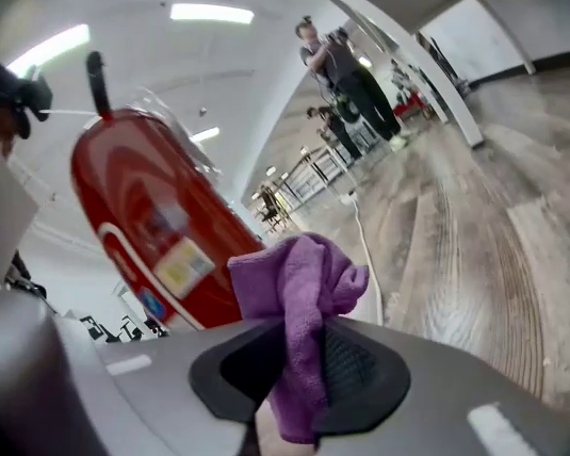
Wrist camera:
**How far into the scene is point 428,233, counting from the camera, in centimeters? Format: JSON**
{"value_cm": 25.8}

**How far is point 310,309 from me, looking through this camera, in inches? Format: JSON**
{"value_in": 3.4}

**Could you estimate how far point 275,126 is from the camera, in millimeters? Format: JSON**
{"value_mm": 3927}

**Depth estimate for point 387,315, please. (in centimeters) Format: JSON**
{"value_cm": 20.2}

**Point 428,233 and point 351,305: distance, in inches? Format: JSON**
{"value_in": 11.8}

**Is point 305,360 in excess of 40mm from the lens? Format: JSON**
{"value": true}

